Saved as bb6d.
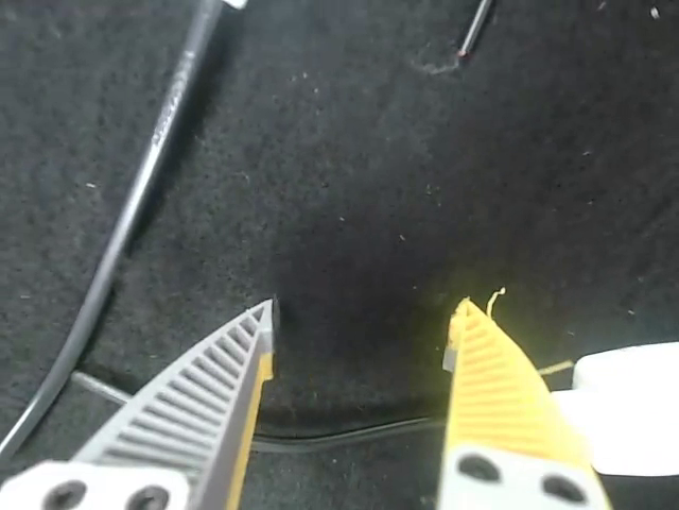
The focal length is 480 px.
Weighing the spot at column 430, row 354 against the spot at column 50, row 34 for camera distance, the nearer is the spot at column 50, row 34.
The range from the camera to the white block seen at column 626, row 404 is 12.0 cm.
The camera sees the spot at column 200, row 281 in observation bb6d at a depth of 12.0 cm.
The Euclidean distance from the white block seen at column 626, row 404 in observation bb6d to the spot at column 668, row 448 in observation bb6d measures 1.7 cm.
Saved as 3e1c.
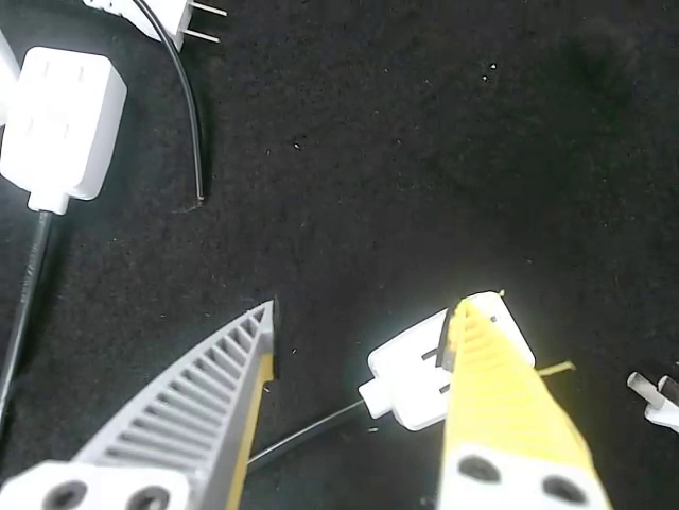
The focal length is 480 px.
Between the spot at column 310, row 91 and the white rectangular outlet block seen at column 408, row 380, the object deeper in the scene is the spot at column 310, row 91.
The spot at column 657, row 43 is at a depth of 21.2 cm.
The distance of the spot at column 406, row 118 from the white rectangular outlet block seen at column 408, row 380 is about 10.2 cm.
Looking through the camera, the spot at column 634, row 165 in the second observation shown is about 19.6 cm away.
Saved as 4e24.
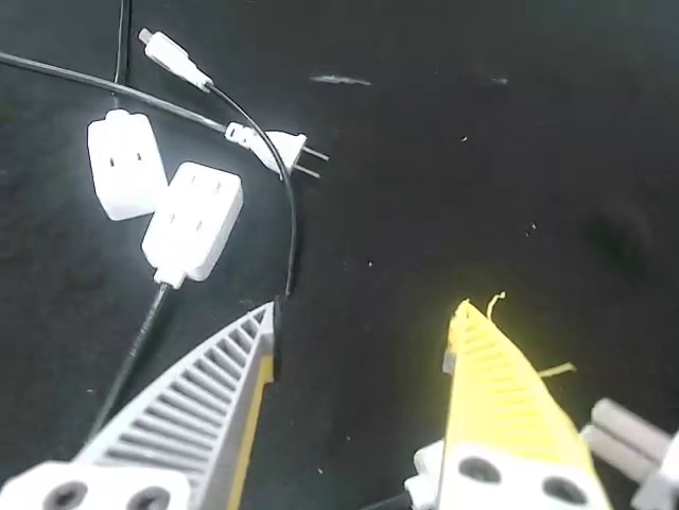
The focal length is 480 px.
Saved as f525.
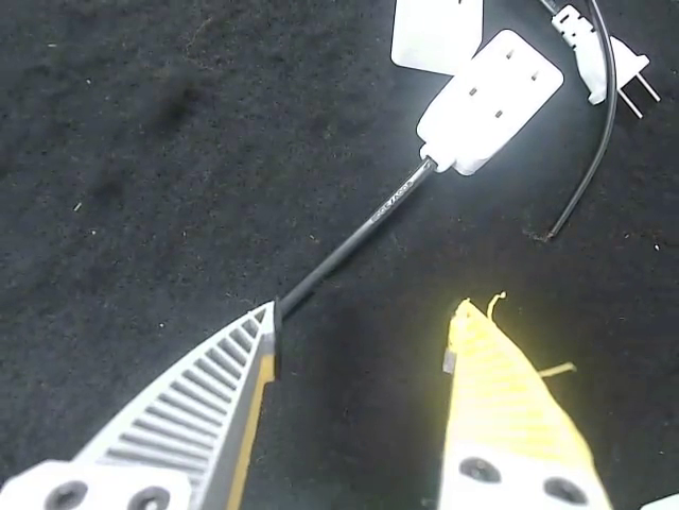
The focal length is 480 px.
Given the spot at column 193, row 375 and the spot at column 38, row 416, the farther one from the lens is the spot at column 38, row 416.
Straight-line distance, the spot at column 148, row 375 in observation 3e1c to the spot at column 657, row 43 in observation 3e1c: 25.0 cm.
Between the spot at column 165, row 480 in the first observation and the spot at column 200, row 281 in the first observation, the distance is 5.7 cm.
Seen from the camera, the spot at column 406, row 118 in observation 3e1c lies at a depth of 19.4 cm.
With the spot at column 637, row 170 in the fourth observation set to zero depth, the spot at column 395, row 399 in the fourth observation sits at -3.0 cm.
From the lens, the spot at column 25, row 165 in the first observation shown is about 10.9 cm away.
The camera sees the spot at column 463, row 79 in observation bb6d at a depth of 10.7 cm.
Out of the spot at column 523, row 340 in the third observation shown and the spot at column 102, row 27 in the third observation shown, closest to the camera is the spot at column 523, row 340 in the third observation shown.
